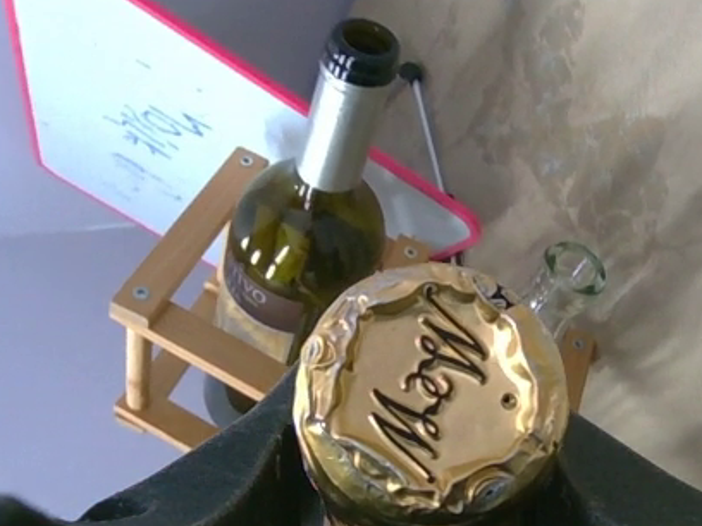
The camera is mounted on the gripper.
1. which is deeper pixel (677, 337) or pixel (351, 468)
Pixel (677, 337)
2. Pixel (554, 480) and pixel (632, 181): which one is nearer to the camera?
Pixel (554, 480)
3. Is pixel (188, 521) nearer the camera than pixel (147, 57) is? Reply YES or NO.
YES
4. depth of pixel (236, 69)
394 millimeters
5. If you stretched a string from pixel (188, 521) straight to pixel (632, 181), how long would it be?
337 millimeters
